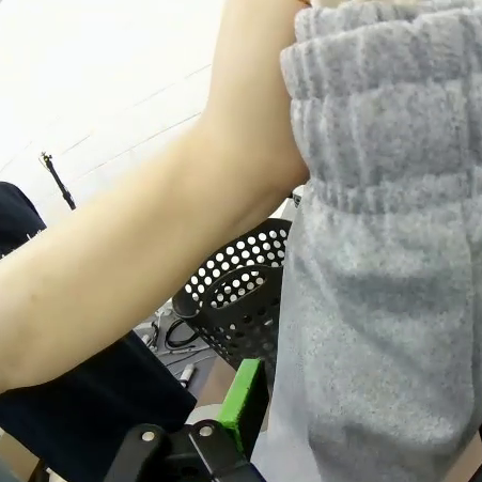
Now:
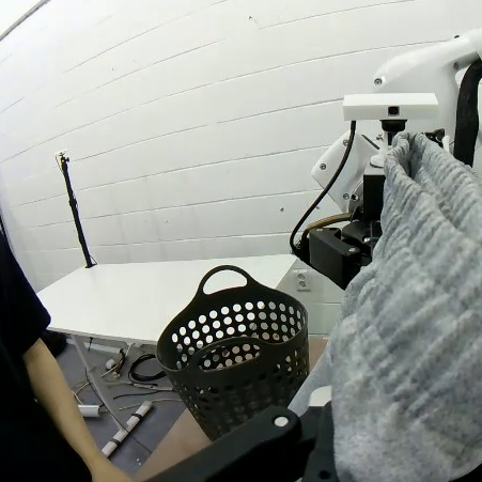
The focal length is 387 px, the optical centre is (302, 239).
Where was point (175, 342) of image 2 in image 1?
[190, 292]
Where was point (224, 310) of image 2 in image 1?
[230, 250]
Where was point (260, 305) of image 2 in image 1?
[262, 236]
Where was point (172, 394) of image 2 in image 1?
[209, 351]
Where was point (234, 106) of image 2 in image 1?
[197, 57]
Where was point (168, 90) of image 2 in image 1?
[129, 61]
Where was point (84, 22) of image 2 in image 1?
[30, 24]
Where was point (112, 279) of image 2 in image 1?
hidden
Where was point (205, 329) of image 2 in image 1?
[216, 273]
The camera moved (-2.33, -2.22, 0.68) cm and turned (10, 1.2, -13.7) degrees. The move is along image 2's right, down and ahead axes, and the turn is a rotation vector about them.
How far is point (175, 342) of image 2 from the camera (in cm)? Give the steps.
Match in image 1: (190, 292)
Lens distortion: too large to triangulate
Depth by eye ≈ 60.2 cm
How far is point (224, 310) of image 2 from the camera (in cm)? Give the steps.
Match in image 1: (230, 250)
Lens distortion: small
Without the rotation = (230, 250) rotated by (-10, -1.2, 13.7) degrees = (212, 299)
Shift in x = 212 - 224 = -12 px
Pixels from centre = 212 - 302 = -90 px
Depth = (focal length · move right - pixels from centre · move ahead) / shift = (387 · (-2.33) - (-90) · 0.68) / (-12) = (-901.71 - (-61.2)) / (-12) = -840.51 / (-12) = 70.0 cm
